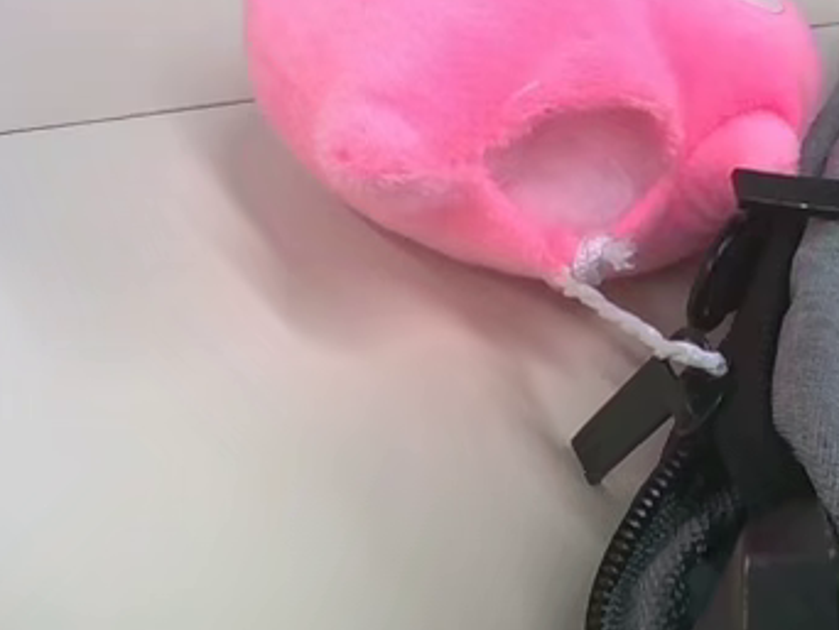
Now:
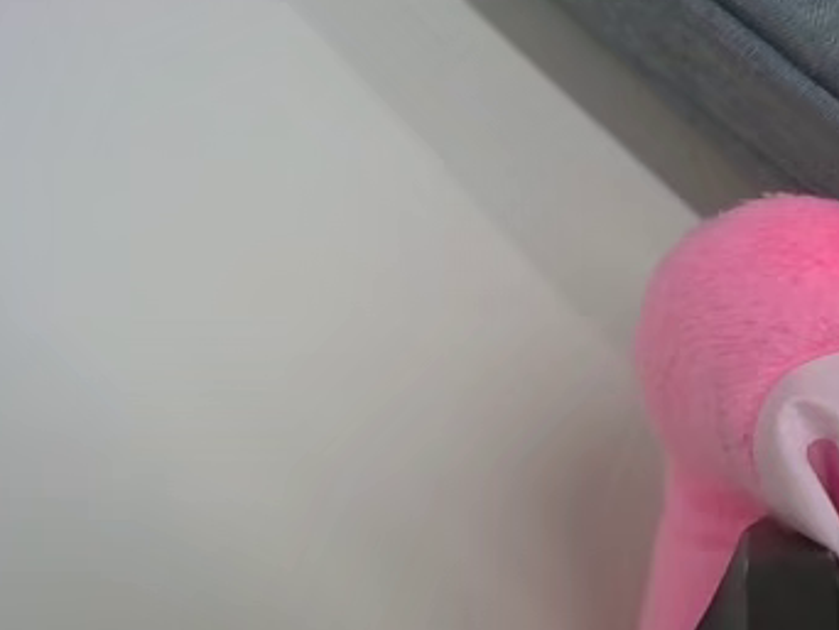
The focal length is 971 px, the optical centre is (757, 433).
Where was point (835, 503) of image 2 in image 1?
moved
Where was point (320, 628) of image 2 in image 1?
out of view
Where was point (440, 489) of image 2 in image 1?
out of view
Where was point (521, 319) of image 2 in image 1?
out of view
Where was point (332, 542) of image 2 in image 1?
out of view
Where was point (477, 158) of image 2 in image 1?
out of view
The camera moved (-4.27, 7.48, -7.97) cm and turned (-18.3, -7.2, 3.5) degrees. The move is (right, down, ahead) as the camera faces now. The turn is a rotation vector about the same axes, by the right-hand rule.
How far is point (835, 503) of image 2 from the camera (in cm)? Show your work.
Same point in image 1: it moved, so can't triangulate
Depth by eye ≈ 8.6 cm
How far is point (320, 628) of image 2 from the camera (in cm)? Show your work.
Same point in image 1: out of view, so can't triangulate
Depth by eye ≈ 12.6 cm
